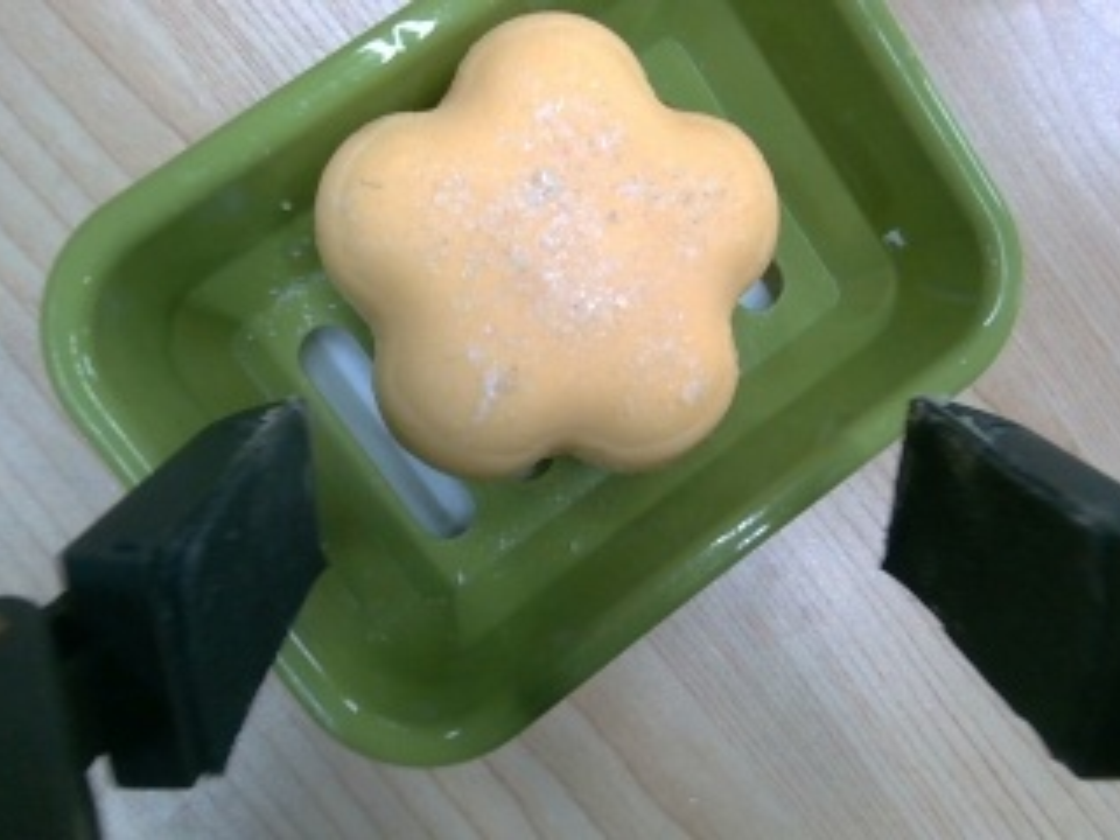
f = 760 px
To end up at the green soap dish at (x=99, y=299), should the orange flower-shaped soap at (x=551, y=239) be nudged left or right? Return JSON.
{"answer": "left"}
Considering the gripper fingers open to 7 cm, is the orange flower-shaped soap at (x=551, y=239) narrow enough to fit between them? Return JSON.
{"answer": true}
